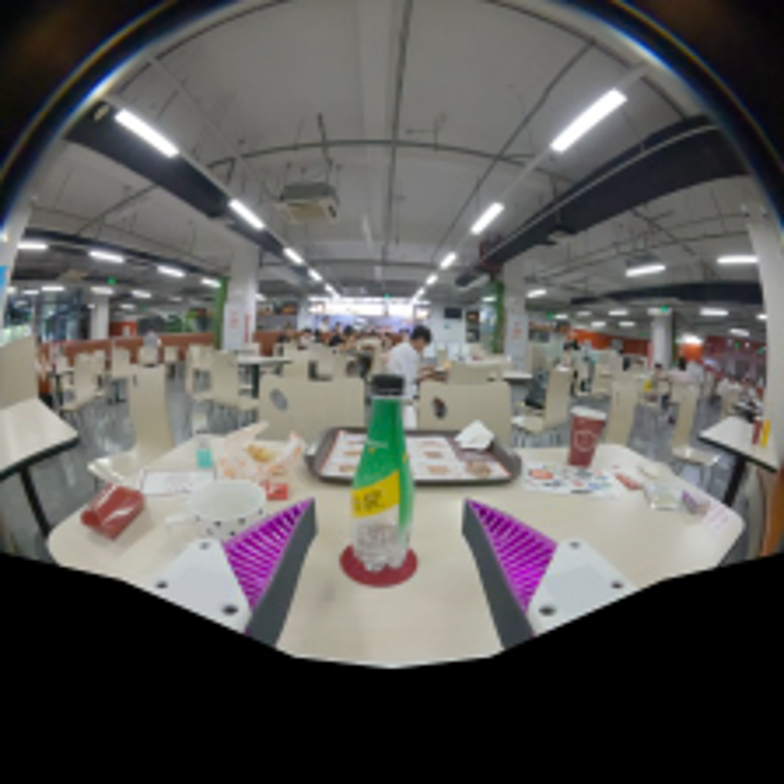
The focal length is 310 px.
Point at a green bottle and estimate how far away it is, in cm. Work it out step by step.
Location: (379, 498)
Endpoints: (358, 472), (411, 472)
Apparent size = 411 - 358 = 53 px
Real size: about 4.7 cm
Distance from the camera = focal length * real size / apparent size = 310 * 4.7 / 53 = 27.5 cm
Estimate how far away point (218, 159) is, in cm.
270.8
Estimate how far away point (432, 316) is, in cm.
731.4
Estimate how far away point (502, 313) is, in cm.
648.7
